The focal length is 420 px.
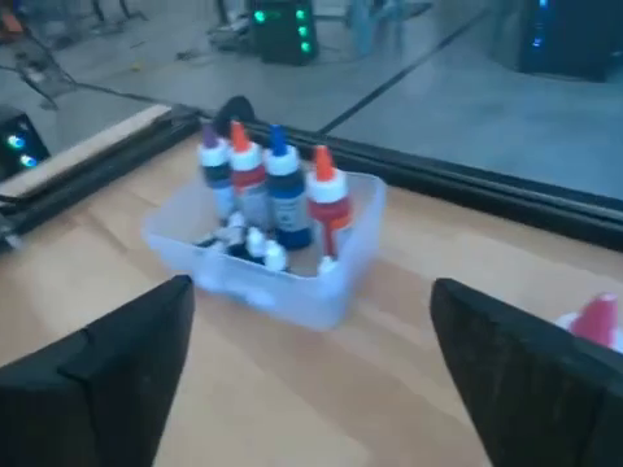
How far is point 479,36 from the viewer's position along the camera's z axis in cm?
334.5

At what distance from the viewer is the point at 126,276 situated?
405mm

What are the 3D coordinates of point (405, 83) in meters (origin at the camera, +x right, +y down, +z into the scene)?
(0.640, -1.034, 2.936)

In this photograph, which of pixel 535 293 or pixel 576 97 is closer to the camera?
pixel 535 293

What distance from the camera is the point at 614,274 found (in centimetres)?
33.2

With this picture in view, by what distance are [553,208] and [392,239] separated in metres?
0.14

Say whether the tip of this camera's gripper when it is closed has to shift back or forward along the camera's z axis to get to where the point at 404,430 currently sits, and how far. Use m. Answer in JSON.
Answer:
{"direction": "forward", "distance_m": 0.150}

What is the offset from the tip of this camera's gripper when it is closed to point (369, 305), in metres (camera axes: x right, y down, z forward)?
(0.045, 0.039, 0.229)

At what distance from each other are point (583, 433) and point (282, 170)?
307 millimetres

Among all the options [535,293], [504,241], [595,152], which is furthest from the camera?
[595,152]

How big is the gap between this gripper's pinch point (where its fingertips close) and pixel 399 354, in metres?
0.21

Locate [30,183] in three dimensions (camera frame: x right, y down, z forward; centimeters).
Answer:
(-40.6, -7.2, 56.5)

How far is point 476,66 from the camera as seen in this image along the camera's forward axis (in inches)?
117.13

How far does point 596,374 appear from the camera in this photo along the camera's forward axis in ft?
0.21

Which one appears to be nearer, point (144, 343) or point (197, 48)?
point (144, 343)

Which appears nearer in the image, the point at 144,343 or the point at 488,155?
the point at 144,343

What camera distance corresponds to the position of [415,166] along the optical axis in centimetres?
45.4

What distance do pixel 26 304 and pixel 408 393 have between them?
1.215 feet

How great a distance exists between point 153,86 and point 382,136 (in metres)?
2.44

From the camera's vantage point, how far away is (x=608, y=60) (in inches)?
99.92

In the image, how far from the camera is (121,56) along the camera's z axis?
3940mm

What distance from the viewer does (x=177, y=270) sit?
367 millimetres

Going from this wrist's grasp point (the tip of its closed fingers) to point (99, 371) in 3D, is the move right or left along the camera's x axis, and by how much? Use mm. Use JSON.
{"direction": "left", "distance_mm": 31}

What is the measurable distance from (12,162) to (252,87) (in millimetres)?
1863

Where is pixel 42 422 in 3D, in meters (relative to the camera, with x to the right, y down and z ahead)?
(-0.031, 0.022, 0.045)

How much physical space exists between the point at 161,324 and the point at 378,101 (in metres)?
2.88

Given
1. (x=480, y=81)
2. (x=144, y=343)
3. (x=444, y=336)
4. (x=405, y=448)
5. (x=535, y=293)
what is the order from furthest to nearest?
(x=480, y=81) > (x=535, y=293) > (x=405, y=448) > (x=444, y=336) > (x=144, y=343)
